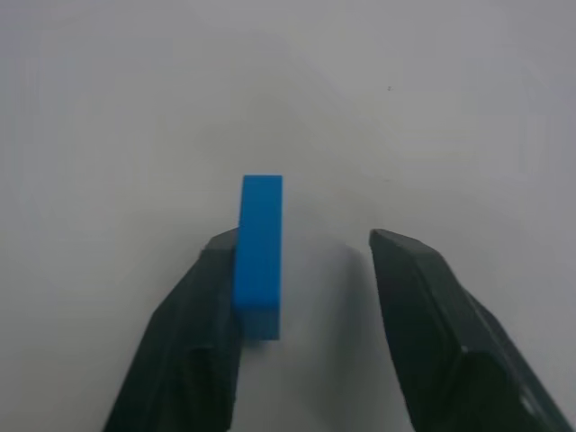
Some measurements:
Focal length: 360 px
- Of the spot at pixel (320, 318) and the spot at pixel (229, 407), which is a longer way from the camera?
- the spot at pixel (320, 318)
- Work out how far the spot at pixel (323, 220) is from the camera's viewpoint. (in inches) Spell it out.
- four inches
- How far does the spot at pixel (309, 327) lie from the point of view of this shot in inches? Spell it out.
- four inches
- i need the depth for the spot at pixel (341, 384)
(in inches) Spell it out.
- three inches
